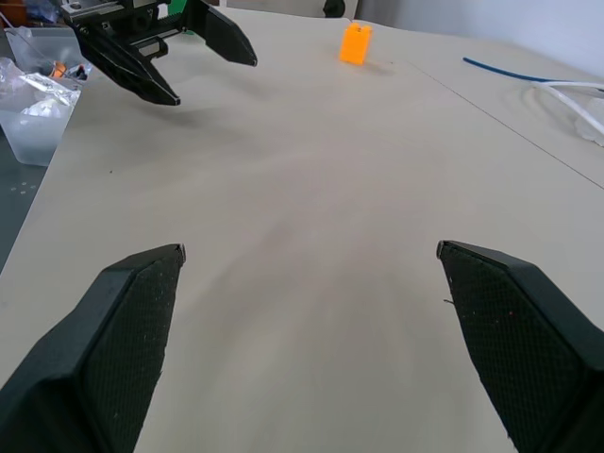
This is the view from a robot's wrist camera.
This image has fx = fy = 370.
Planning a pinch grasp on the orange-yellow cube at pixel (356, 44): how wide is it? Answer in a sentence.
My estimate is 3.5 cm.

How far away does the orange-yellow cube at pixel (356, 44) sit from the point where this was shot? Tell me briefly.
47.1 cm from the camera.

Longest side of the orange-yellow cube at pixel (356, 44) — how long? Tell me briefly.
Estimated 4.9 cm.

